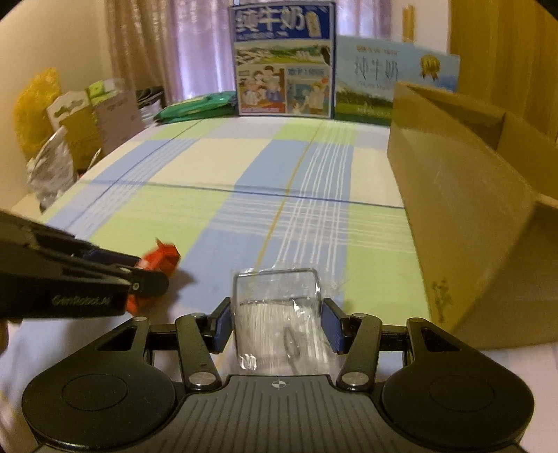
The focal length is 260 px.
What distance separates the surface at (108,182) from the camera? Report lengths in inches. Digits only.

14.5

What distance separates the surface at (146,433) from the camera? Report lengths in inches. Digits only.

1.4

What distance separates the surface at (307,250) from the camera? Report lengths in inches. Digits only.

9.4

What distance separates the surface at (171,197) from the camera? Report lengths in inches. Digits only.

12.6

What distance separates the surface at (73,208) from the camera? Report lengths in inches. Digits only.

12.7

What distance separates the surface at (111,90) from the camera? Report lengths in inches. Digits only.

40.6

